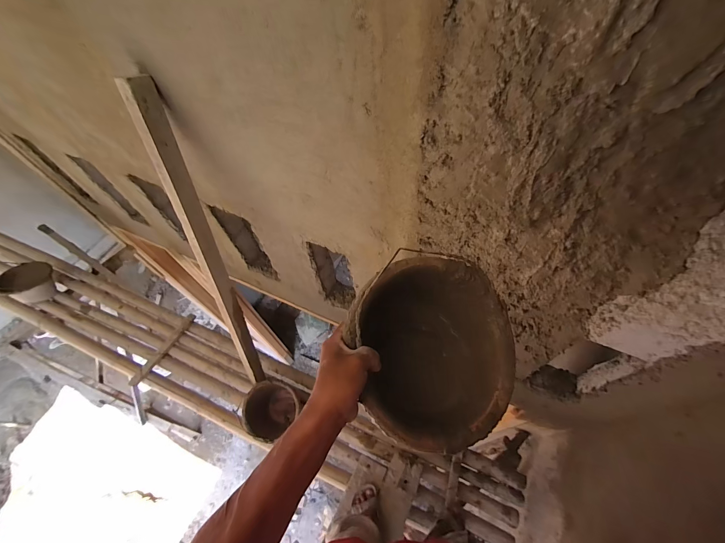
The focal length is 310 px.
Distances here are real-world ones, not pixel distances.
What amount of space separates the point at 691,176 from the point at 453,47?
327 mm

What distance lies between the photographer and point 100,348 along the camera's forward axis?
2149 mm

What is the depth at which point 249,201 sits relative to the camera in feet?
3.02

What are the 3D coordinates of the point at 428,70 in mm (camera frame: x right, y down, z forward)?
(86, -264, 403)

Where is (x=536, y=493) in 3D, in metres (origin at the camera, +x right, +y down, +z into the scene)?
(0.706, 0.905, 1.251)

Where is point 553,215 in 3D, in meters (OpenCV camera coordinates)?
(0.305, -0.089, 0.491)

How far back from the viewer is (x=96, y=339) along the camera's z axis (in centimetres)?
219.5

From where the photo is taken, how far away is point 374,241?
2.570ft

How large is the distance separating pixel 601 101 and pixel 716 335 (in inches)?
20.15

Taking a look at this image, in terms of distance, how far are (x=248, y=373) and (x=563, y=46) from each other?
147.2cm

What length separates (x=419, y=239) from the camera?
0.69m

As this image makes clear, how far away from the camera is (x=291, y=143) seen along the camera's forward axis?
24.82 inches

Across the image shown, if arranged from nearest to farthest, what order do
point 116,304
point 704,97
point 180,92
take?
1. point 704,97
2. point 180,92
3. point 116,304

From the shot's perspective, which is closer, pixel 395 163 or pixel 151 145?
pixel 395 163

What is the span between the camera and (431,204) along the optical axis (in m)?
0.59

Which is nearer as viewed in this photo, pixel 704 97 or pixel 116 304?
pixel 704 97

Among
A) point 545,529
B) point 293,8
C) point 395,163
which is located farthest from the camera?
point 545,529

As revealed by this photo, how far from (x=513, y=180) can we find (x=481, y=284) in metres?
0.17

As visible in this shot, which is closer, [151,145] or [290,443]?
[290,443]

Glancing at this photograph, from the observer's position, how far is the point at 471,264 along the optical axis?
0.45m

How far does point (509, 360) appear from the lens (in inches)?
17.68

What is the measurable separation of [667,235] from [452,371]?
36.9cm

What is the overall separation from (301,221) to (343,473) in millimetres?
1188
